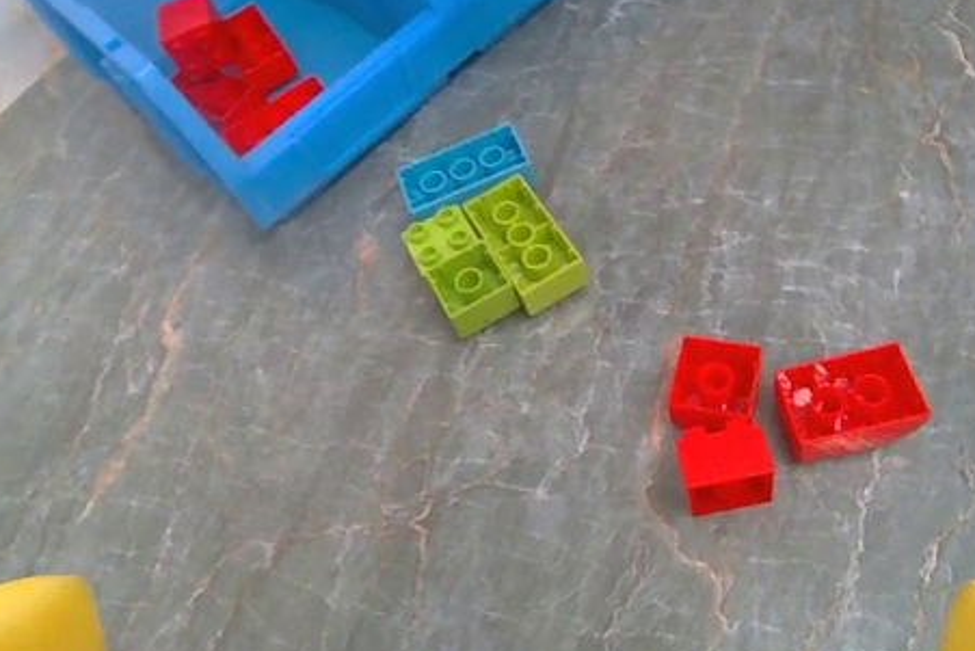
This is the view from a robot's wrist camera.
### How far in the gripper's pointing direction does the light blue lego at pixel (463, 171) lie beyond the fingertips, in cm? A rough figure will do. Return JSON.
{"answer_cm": 35}

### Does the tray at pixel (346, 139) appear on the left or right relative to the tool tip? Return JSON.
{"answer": "left"}

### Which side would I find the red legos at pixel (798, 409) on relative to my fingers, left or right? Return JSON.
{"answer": "right"}

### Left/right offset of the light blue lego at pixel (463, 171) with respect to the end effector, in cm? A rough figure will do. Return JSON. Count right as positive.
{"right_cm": -3}

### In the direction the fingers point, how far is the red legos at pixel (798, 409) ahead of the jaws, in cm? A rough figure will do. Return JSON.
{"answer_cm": 20}

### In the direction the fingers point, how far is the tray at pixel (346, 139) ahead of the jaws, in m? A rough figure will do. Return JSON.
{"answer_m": 0.36}

